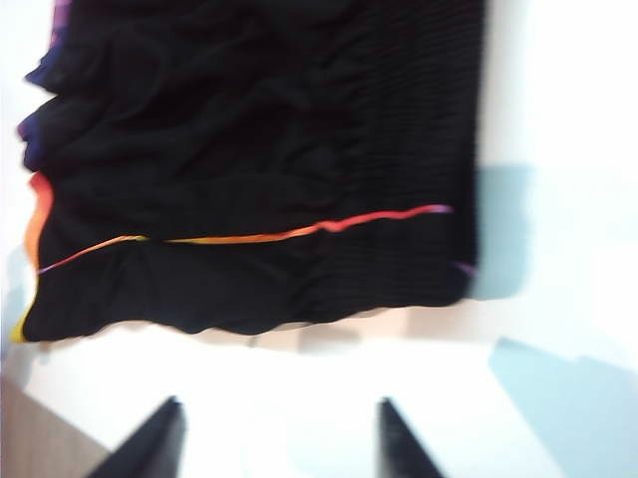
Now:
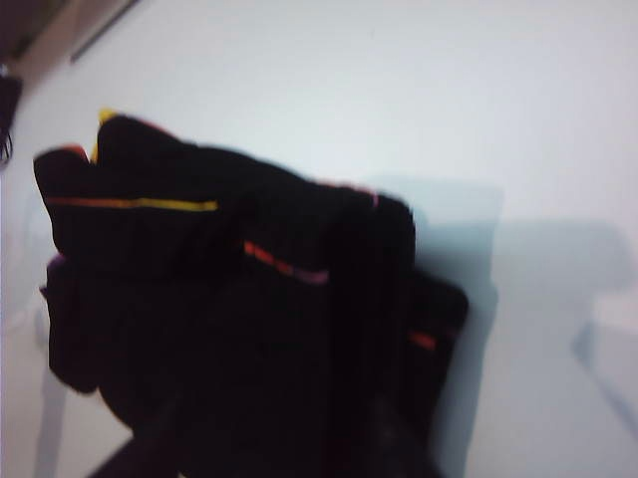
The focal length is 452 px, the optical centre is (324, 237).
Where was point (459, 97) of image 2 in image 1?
out of view
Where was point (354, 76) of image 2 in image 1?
out of view
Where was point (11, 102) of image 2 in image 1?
out of view
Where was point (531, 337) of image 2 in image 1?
out of view
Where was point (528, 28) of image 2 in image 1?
out of view
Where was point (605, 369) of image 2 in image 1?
out of view
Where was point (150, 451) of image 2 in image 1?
on the gripper
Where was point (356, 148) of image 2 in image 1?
out of view
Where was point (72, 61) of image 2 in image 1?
out of view
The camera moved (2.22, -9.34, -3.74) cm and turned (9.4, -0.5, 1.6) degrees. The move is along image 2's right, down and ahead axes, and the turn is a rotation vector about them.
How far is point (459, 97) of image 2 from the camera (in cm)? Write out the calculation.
In image 1: out of view, so can't triangulate
Depth: about 19.9 cm
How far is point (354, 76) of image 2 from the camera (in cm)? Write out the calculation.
In image 1: out of view, so can't triangulate
Depth: about 24.5 cm
